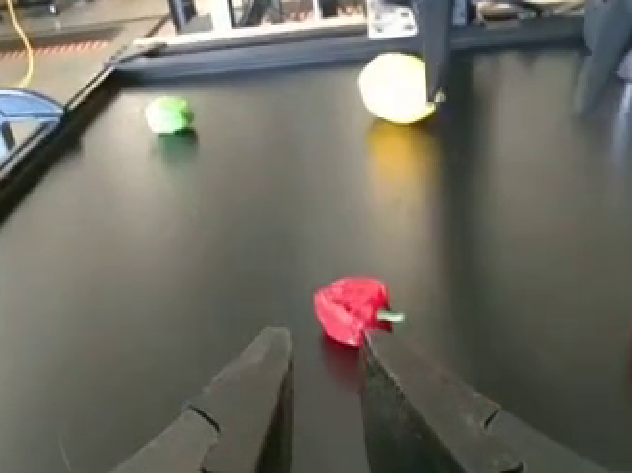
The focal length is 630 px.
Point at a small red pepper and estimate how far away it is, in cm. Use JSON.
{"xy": [354, 298], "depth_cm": 28.7}
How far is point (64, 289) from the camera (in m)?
0.37
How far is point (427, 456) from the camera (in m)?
0.07
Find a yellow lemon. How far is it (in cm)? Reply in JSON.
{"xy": [396, 102], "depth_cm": 47.6}
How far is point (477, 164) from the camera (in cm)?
41.9
